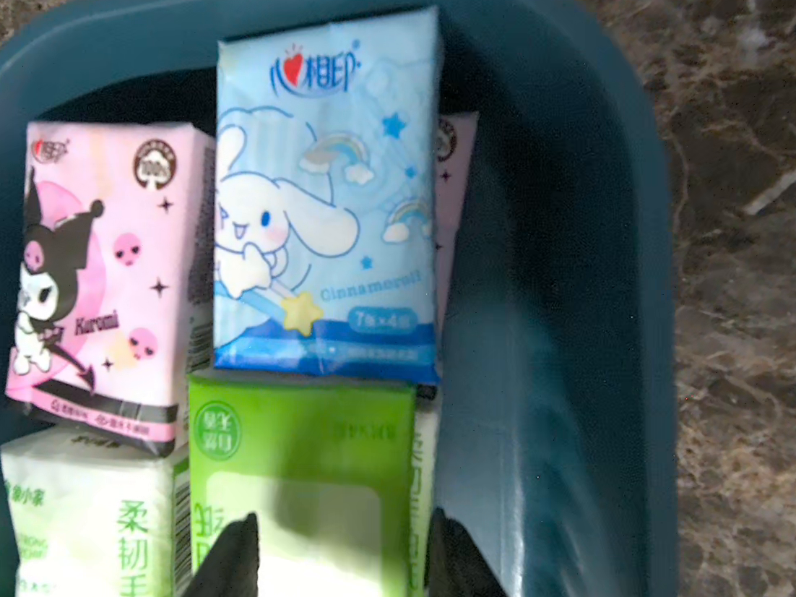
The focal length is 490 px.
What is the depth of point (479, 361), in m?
0.155
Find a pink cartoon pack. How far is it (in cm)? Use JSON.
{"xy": [107, 267], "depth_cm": 11.8}
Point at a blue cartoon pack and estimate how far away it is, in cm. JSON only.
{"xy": [325, 205], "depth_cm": 10.7}
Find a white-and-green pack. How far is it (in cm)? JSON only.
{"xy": [84, 536], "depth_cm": 12.0}
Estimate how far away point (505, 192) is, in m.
0.153
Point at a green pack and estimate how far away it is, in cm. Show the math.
Pixel: (302, 454)
Edges: (191, 526), (409, 528)
Size in the image = sqrt((409 - 191)**2 + (528 - 526)**2) = 218 px
Real size ~ 5.0 cm
Distance = focal length * real size / size in the image = 490 * 5.0 / 218 = 11.2 cm
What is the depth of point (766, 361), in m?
0.141
